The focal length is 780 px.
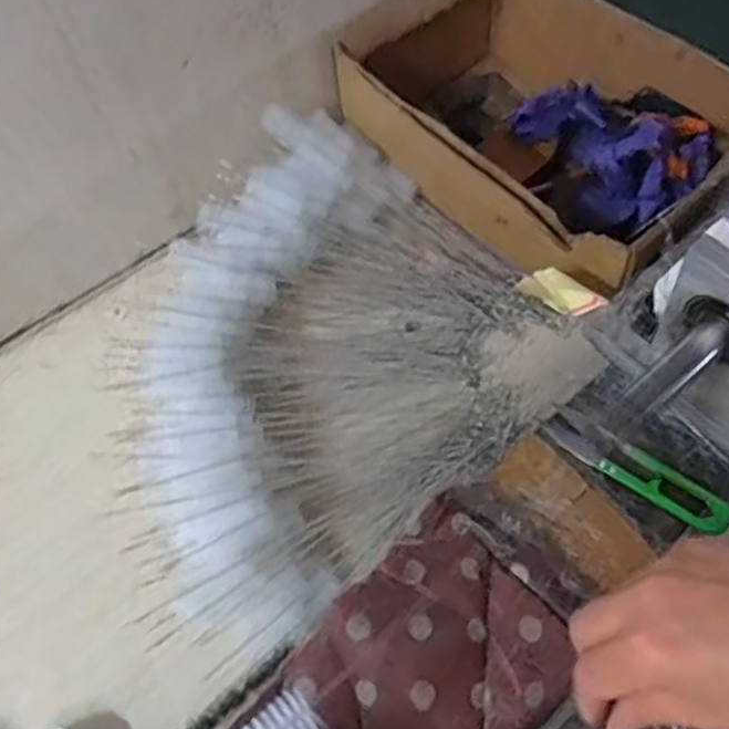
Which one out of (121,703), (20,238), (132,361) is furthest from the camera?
(20,238)

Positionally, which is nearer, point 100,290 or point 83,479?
point 83,479

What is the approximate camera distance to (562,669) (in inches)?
14.35

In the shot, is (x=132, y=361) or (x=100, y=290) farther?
(x=100, y=290)

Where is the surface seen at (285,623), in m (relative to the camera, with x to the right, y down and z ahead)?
(-0.042, 0.141, 0.431)

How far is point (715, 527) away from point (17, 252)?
0.467 metres

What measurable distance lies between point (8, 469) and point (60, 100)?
0.231m

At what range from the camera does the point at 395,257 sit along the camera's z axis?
0.558 m

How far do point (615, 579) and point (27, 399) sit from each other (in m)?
0.395

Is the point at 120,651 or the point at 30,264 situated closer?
the point at 120,651

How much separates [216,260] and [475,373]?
0.613ft

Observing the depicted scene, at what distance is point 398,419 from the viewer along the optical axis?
504 millimetres

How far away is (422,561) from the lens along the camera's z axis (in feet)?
1.291

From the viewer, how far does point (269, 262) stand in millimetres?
542

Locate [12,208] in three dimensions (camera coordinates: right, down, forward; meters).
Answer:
(-0.219, -0.098, 0.523)

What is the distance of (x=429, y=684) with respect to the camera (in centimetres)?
36.1

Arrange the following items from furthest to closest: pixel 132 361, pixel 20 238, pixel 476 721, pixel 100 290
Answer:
1. pixel 100 290
2. pixel 20 238
3. pixel 132 361
4. pixel 476 721

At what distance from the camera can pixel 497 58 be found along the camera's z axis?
0.693 m

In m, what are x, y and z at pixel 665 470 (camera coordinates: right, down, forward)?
(0.170, 0.060, 0.427)

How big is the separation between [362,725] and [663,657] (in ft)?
0.470

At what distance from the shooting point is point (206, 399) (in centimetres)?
47.6

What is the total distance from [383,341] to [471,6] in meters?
0.322

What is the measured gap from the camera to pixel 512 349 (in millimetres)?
538
